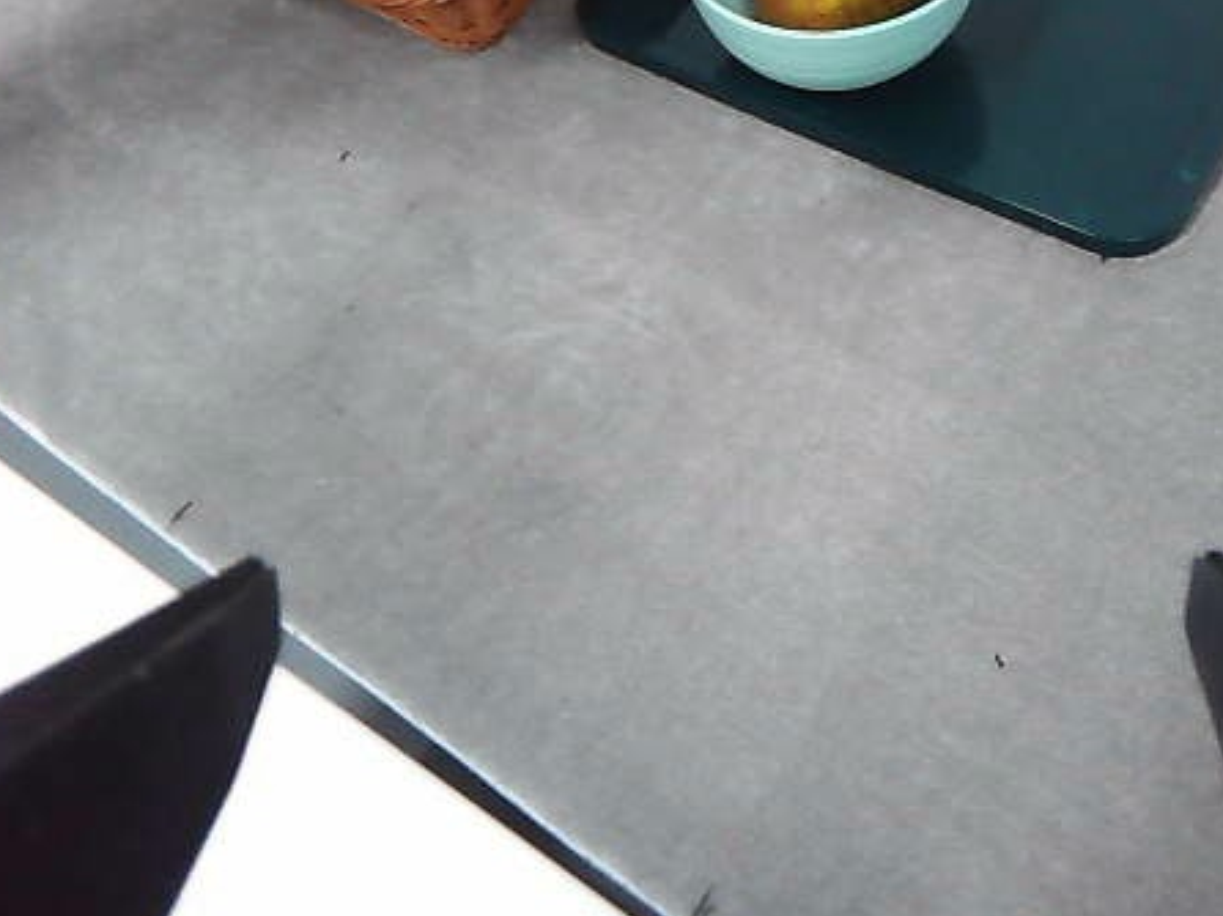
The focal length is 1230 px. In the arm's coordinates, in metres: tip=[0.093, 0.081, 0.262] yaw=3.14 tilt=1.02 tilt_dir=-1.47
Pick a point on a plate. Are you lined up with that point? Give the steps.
Plate: at (1122, 56)
Going straight down, the gripper lands: below the picture
Offset right in the picture ≈ 0.113 m
Offset up in the picture ≈ 0.312 m
Picture right, in the arm's axes = (cos(yaw), sin(yaw)) = (cos(3.14), sin(3.14)) = (-1.000, 0.002)
Picture up, in the arm's axes = (-sin(yaw), cos(yaw)) = (-0.002, -1.000)
Move = offset right × picture right + offset up × picture up = 0.113 × (-1.000, 0.002) + 0.312 × (-0.002, -1.000) = (-0.114, -0.312) m
New position = tip + move = (0.093, 0.081) + (-0.114, -0.312) = (-0.021, -0.231) m
Length of the move = √((-0.114)² + (-0.312)²) = 0.332 m
Lined up (within 0.02 m)? 0.332 ≥ 0.02, so no
